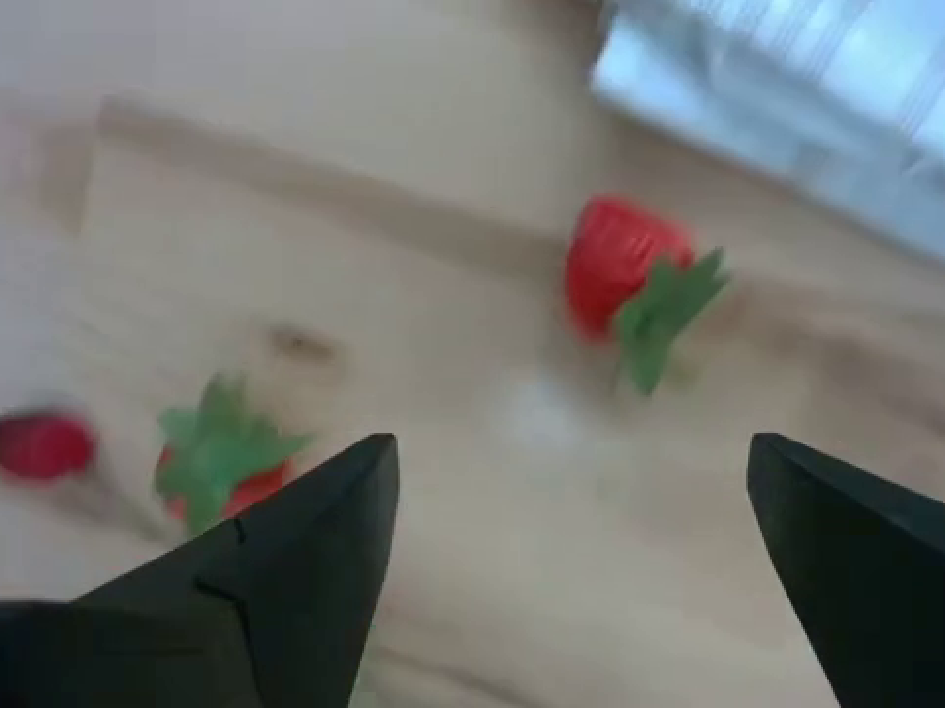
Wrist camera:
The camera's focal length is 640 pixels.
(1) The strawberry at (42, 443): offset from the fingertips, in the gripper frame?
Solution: Go 0.143 m to the left, 0.028 m down and 0.055 m forward.
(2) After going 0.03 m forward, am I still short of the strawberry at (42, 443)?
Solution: Yes
